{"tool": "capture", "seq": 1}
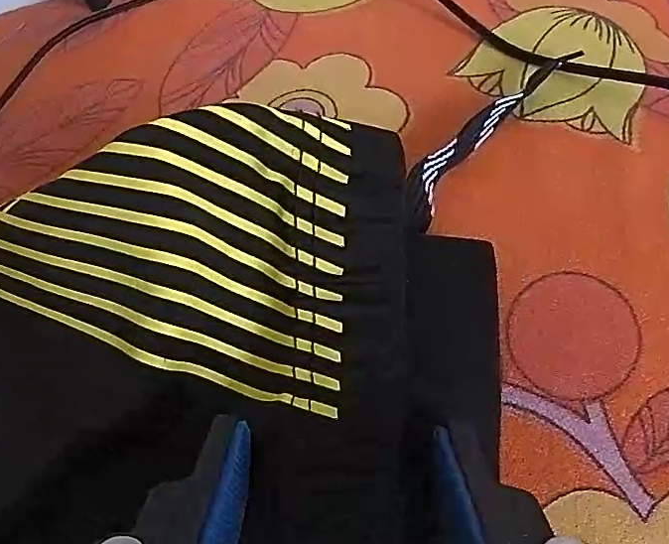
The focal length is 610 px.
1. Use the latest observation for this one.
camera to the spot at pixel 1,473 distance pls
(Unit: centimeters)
The camera is 13.9 cm from the spot at pixel 1,473.
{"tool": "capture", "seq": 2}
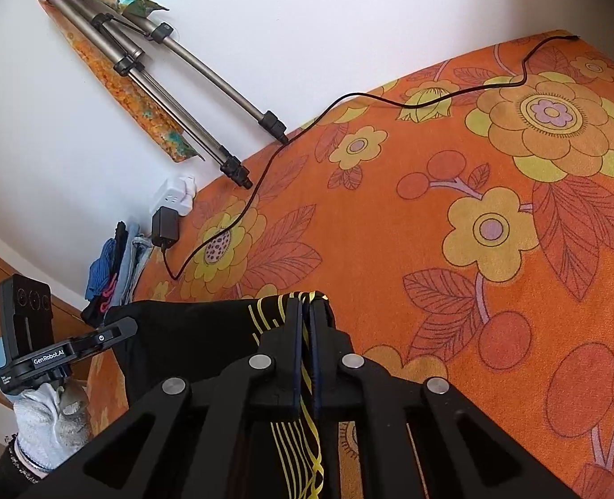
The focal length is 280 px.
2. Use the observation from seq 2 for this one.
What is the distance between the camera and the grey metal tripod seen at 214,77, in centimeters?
Depth: 30.0 cm.
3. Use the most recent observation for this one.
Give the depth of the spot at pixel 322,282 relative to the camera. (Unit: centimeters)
21.7 cm, roughly.
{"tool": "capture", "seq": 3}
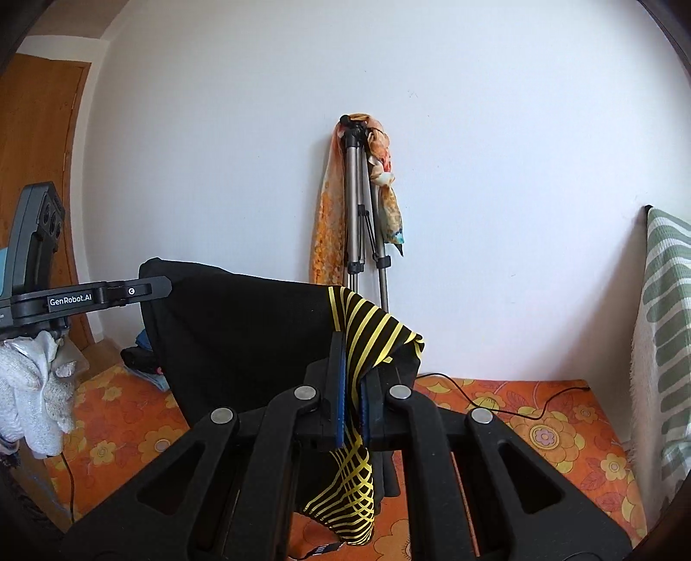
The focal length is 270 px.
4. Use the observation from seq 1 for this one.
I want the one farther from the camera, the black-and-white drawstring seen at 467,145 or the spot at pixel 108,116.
Probably the spot at pixel 108,116.
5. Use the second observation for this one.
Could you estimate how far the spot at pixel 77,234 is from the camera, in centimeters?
Depth: 72.2 cm.
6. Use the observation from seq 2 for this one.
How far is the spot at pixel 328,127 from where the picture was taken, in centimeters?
About 33.8 cm from the camera.
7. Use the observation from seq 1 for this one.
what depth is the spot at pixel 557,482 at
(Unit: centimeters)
12.5 cm from the camera.
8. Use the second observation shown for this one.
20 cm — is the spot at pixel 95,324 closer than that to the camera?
No
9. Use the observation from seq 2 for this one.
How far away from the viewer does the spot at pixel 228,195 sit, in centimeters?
41.4 cm from the camera.
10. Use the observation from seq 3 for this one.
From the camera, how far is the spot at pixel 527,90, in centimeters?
About 32.3 cm from the camera.
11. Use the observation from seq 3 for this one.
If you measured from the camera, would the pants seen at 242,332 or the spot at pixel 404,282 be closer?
That's the pants seen at 242,332.
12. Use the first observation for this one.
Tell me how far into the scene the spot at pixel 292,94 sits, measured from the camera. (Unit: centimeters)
Somewhere near 20.3 cm.
